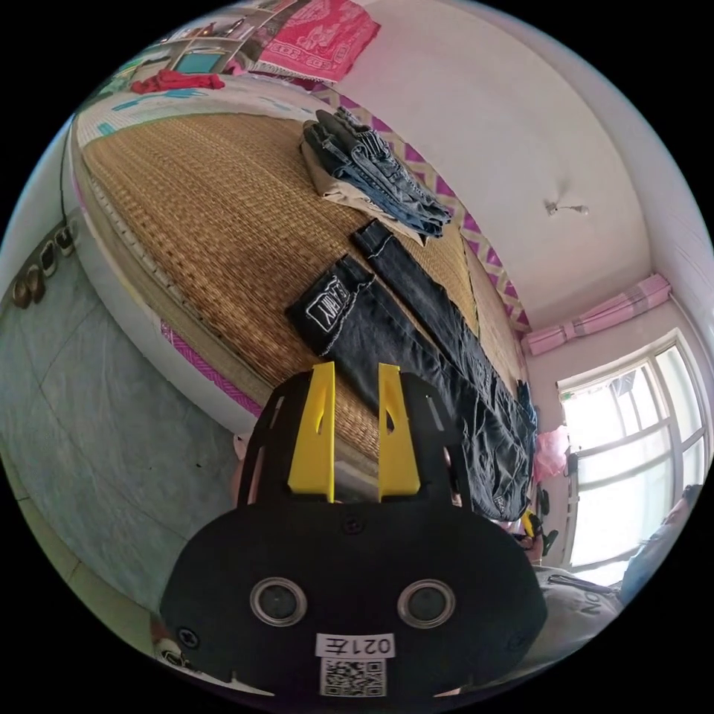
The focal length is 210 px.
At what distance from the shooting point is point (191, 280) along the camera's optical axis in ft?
0.634

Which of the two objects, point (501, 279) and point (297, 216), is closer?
point (297, 216)

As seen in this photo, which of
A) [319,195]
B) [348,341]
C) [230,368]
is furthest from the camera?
[319,195]

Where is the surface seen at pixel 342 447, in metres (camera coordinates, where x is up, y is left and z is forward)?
(-0.114, 0.025, 0.277)

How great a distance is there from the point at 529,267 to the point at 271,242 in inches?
138.05

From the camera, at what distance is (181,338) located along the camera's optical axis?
0.655 ft

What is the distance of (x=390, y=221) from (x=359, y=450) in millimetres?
685

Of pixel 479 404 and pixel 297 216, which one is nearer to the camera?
pixel 297 216

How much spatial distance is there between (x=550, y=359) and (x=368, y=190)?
359.5 cm

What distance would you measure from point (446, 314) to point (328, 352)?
515 millimetres

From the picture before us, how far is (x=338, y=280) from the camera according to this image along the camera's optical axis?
0.325 m

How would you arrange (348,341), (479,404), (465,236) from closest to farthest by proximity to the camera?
(348,341)
(479,404)
(465,236)

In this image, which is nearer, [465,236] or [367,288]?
[367,288]

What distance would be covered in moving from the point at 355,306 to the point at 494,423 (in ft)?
2.157

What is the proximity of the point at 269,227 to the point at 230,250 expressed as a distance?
0.317 feet

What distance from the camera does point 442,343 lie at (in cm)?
54.5

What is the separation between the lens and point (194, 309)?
19.4cm

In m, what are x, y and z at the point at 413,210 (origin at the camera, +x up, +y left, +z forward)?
(0.519, -0.179, 0.587)

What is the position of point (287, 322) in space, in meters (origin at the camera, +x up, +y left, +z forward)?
(0.056, 0.097, 0.267)

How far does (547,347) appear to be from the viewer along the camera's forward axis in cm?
256.1

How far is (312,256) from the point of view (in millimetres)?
341

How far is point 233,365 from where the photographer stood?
8.71 inches

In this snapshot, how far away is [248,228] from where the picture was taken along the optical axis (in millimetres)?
268
